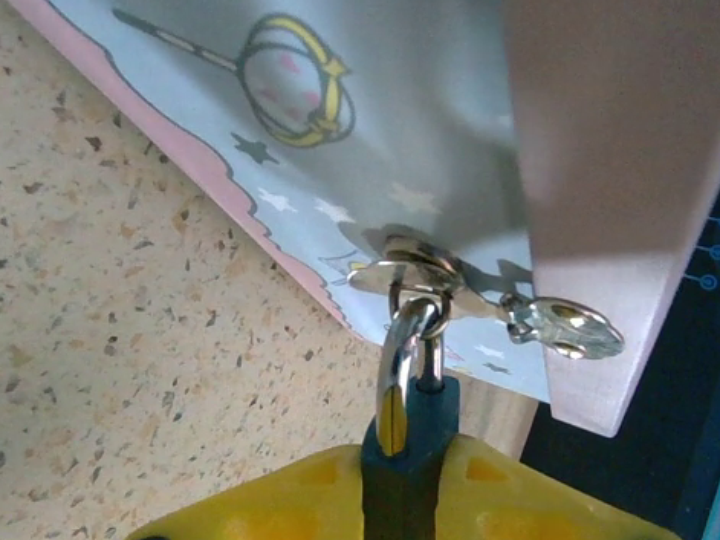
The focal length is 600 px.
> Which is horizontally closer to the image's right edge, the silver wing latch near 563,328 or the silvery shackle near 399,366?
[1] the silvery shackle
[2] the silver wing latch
[2]
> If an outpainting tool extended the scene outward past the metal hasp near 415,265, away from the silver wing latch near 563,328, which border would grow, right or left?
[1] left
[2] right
[1]
